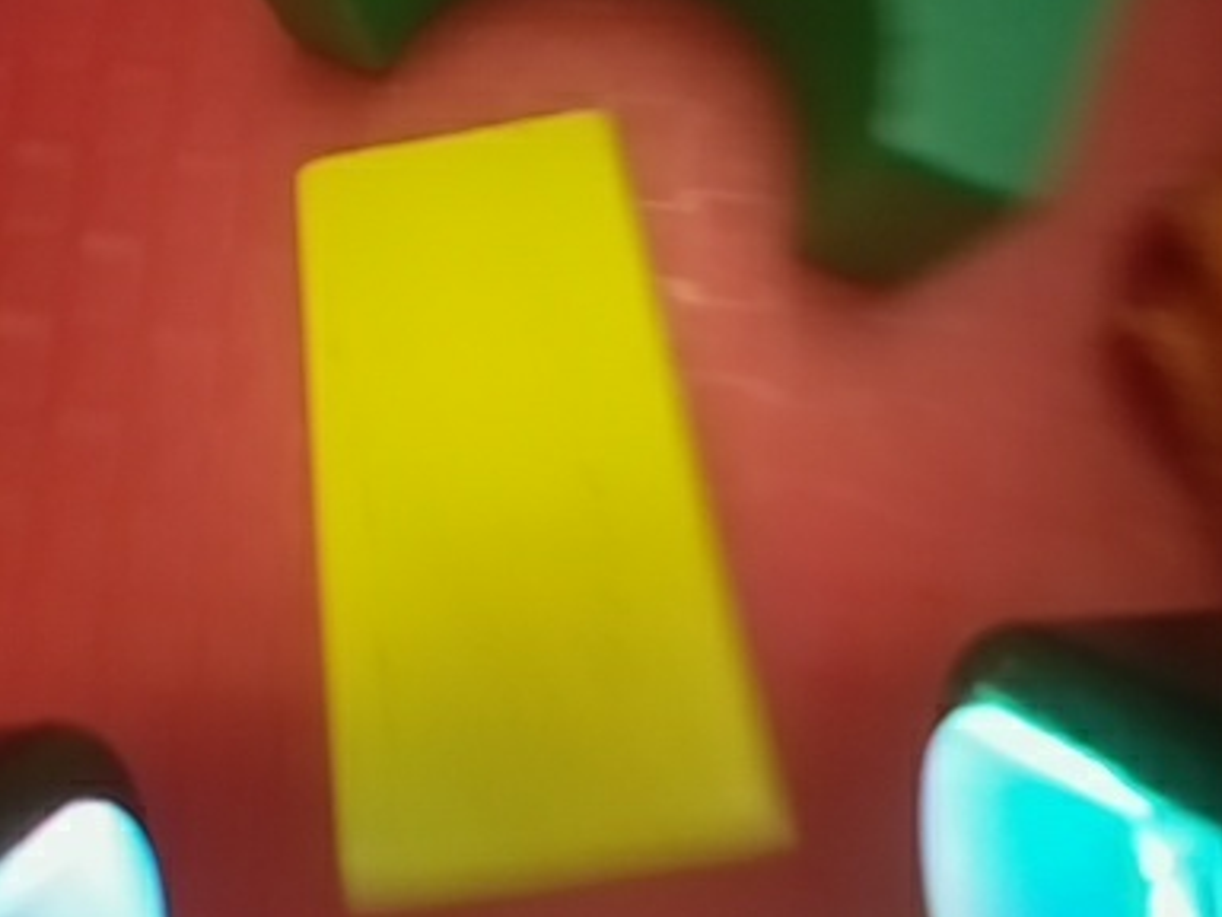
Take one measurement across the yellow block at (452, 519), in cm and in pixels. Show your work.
Actual size: about 2.8 cm
Edge pixels: (317, 542), (703, 477)
Size in the image = sqrt((703 - 317)^2 + (542 - 477)^2) = 391 px
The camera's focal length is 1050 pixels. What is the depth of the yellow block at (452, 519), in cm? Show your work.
Depth = focal length * actual size / size in the image = 1050 * 2.8 / 391 = 7.5 cm
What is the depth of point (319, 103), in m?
0.095
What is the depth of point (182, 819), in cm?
9.0
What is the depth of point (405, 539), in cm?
7.6
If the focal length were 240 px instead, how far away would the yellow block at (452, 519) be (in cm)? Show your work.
Depth = focal length * actual size / size in the image = 240 * 2.8 / 391 = 1.7 cm
